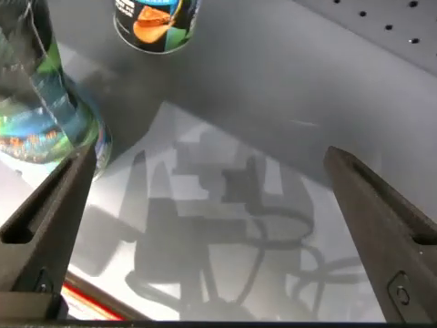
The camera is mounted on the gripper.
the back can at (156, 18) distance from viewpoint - 210 millimeters
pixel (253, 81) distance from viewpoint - 282 millimeters
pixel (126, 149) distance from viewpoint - 235 millimeters
